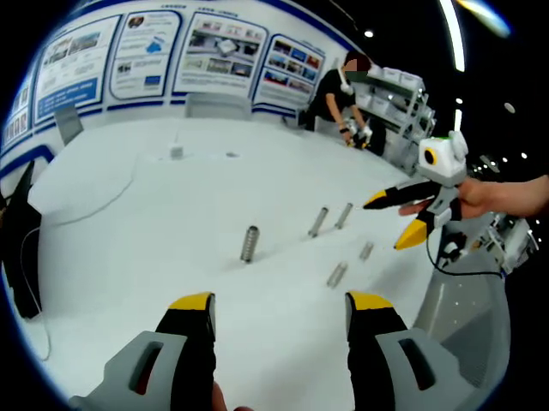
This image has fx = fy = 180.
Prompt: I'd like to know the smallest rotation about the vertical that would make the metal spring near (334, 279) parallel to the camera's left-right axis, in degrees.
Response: Roughly 51 degrees

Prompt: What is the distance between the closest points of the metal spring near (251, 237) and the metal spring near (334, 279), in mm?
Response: Roughly 108 mm

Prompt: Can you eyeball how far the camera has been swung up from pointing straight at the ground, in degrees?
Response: Roughly 57 degrees

